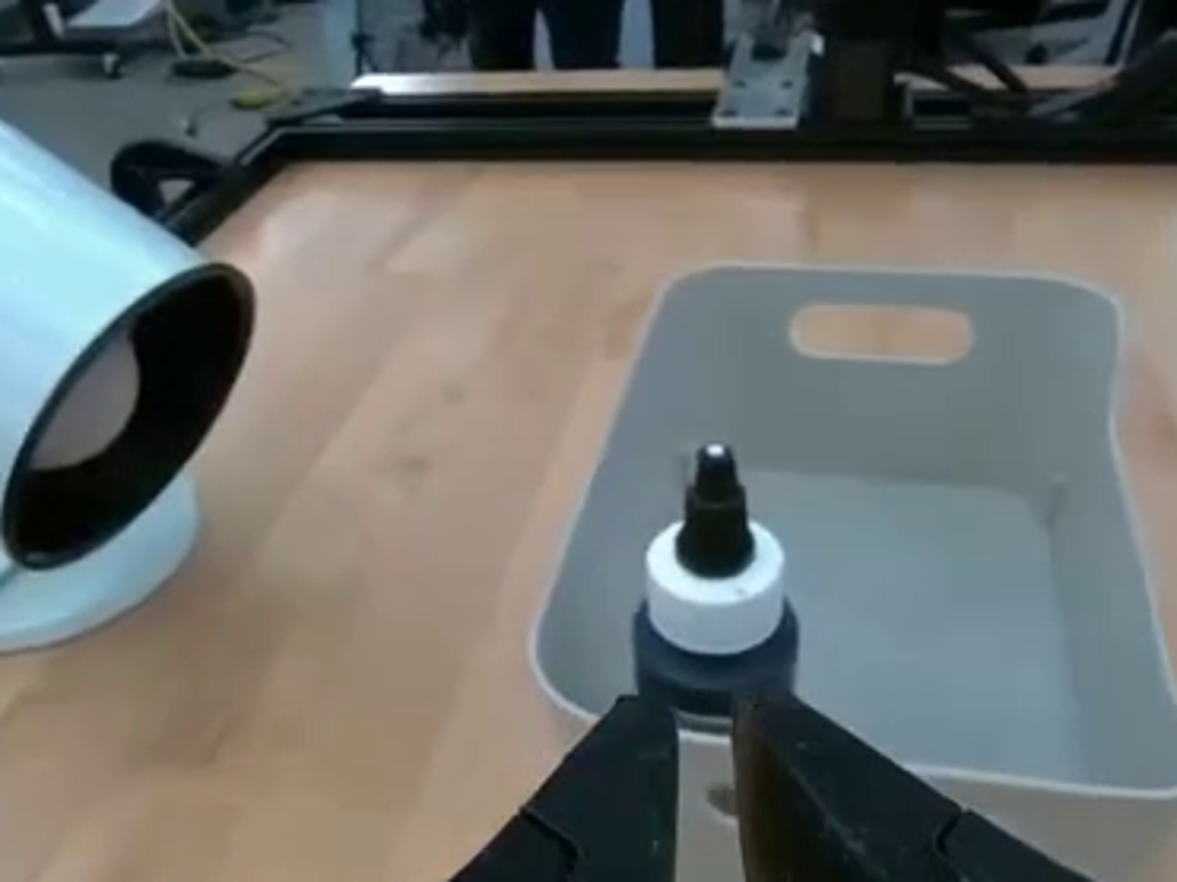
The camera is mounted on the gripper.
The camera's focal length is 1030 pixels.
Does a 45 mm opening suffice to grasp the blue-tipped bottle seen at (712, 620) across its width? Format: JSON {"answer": true}
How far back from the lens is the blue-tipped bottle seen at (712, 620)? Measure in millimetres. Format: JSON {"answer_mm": 197}
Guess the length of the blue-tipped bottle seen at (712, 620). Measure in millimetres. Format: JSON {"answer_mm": 56}
